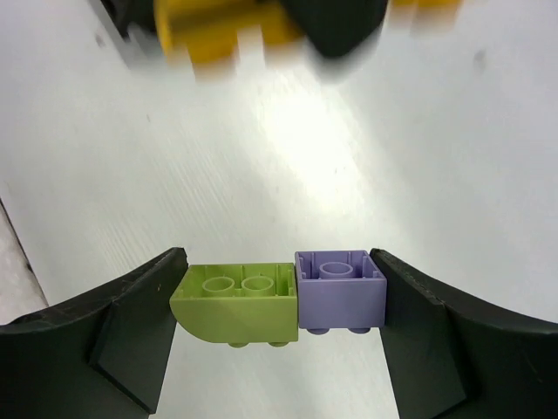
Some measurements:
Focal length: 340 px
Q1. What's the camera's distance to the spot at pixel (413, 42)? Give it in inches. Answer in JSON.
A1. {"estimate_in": 12.5}

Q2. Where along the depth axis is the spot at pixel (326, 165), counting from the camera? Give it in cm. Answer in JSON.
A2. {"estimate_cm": 29.6}

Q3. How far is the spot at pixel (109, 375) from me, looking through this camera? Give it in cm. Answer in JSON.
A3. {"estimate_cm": 8.4}

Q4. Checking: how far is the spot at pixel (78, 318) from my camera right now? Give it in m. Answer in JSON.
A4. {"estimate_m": 0.075}

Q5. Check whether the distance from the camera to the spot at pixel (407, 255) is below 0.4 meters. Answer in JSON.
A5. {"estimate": true}

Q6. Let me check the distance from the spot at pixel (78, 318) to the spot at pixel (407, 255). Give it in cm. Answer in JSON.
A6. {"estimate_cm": 25.8}

